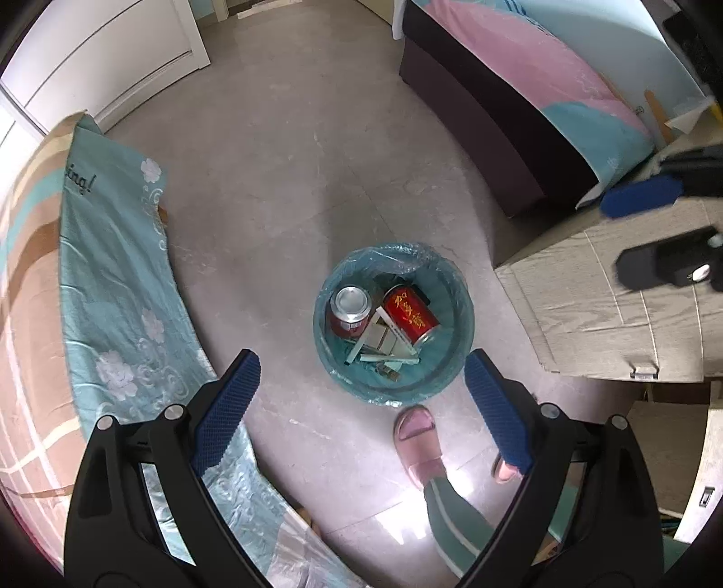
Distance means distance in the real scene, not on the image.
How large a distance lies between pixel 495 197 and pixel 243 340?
0.81 meters

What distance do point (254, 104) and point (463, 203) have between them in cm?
79.7

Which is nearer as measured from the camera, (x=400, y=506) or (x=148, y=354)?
(x=148, y=354)

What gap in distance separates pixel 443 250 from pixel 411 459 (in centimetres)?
55.7

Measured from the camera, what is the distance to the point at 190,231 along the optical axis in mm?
688

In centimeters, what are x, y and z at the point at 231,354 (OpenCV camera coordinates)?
(-34.8, 16.0, 65.0)

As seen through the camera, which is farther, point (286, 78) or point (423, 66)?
point (286, 78)

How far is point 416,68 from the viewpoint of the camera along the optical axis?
0.67 meters

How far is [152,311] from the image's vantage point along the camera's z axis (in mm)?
415

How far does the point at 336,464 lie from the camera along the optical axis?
24.90 inches

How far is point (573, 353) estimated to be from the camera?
51.6 centimetres

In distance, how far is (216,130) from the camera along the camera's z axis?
744mm

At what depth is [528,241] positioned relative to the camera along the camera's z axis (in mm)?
757

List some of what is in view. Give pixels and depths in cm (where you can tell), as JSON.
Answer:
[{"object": "grey floor", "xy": [280, 158], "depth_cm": 74.1}, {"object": "red can", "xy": [411, 315]}, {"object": "bin", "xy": [456, 289]}]

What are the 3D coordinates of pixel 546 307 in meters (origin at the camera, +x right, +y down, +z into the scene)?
(0.423, 0.036, 0.555)

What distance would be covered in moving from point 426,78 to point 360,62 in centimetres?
36.9

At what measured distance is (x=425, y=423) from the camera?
0.64m

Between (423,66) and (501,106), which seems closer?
(501,106)
